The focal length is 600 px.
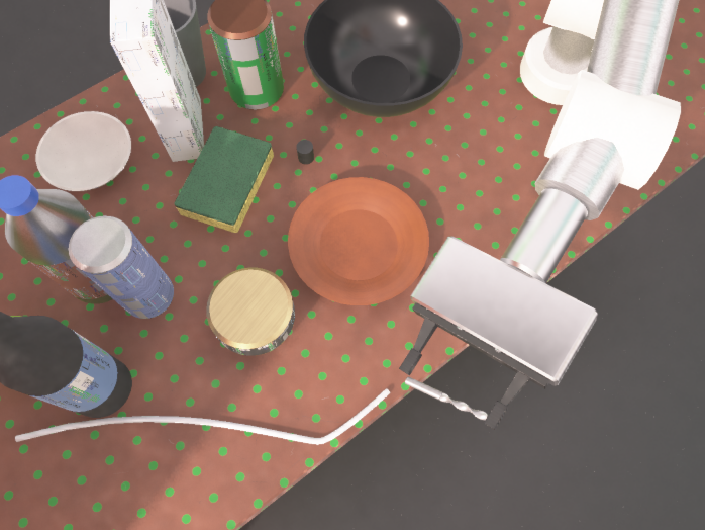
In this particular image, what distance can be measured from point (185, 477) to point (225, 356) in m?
0.120

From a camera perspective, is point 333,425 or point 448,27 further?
point 448,27

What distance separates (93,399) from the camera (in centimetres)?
53.2

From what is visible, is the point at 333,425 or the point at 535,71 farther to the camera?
the point at 535,71

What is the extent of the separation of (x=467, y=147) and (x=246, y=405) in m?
0.383

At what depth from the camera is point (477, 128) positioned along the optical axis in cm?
71.2

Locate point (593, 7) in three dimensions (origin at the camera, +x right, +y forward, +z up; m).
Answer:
(0.245, 0.604, 0.261)

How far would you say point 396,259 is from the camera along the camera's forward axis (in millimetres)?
642

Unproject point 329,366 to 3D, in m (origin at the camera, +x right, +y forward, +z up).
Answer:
(-0.023, 0.603, -0.103)

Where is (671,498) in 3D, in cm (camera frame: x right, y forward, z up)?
(66.7, 122.3, -48.7)

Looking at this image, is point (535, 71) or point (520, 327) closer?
point (520, 327)

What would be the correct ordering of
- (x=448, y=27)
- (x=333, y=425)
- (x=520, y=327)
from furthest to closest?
(x=448, y=27)
(x=333, y=425)
(x=520, y=327)

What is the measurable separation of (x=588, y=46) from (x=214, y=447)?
579 millimetres

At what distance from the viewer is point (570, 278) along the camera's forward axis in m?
1.414

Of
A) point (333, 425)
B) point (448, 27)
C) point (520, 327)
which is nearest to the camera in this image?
point (520, 327)

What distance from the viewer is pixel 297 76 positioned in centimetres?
74.2

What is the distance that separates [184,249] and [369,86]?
296mm

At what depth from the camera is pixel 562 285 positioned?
1.407 meters

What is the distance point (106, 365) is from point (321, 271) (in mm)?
225

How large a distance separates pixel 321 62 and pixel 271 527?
926 mm

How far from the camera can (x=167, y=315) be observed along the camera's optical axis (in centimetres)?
62.5

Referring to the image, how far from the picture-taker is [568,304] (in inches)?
17.24

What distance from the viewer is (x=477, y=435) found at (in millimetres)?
1276
